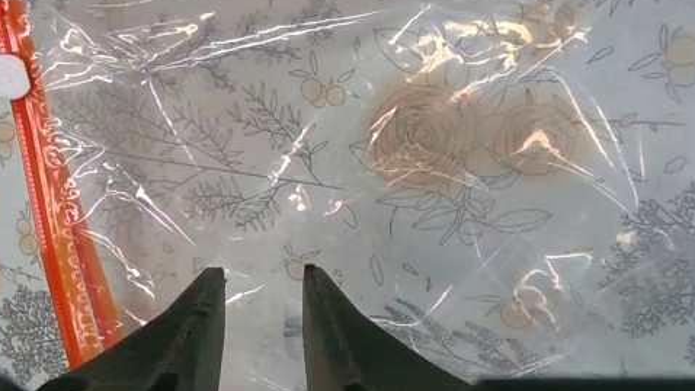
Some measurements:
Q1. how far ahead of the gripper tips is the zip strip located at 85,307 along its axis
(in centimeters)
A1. Roughly 2.5 cm ahead of the tips.

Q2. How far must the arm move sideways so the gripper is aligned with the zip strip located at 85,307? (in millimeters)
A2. 66 mm left or so.

